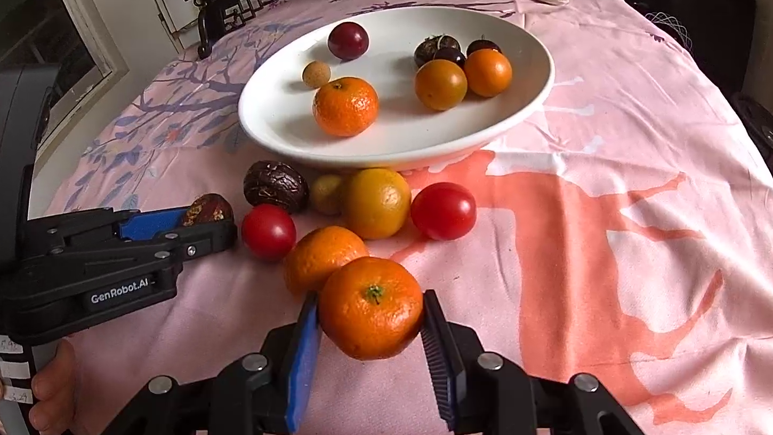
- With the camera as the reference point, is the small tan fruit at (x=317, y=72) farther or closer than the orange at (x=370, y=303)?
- farther
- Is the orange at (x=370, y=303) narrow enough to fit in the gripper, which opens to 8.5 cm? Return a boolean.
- true
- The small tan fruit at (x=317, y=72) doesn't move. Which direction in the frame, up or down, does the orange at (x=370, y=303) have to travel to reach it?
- up
